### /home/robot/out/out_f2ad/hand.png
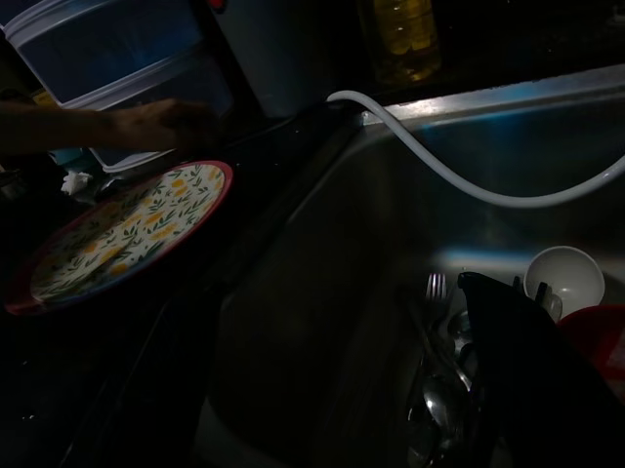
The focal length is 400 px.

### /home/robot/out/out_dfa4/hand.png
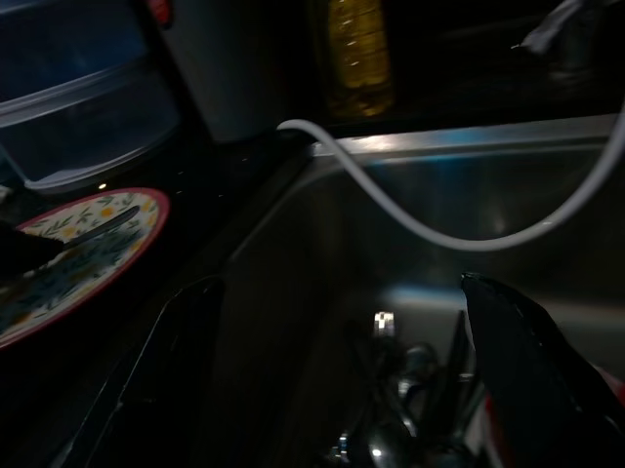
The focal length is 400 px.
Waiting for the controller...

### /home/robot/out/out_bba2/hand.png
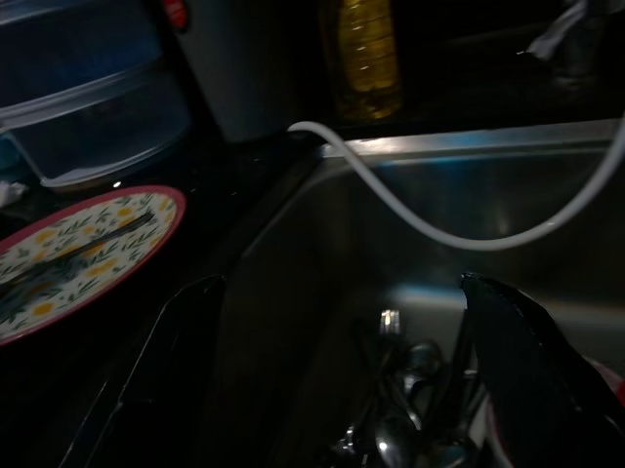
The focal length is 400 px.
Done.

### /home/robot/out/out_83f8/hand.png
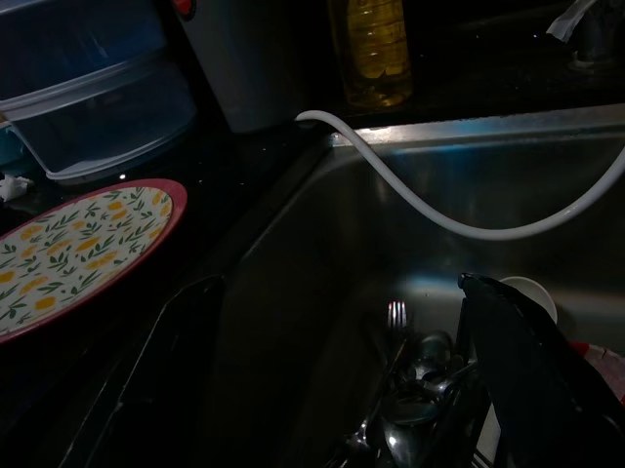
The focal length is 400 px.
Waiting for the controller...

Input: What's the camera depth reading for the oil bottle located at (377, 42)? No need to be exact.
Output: Around 16 inches.
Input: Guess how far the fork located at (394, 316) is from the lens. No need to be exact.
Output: Around 18 inches.
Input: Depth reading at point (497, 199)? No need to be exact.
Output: Around 15 inches.
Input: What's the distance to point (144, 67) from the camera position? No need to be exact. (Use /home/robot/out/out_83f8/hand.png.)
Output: Around 19 inches.
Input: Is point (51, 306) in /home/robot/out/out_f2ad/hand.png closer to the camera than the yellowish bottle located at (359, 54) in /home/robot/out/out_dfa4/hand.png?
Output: Yep.
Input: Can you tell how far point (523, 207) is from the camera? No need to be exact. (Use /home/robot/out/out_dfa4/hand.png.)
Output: Around 14 inches.
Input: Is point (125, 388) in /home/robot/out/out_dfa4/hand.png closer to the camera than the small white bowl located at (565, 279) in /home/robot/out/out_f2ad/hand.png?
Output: Yep.
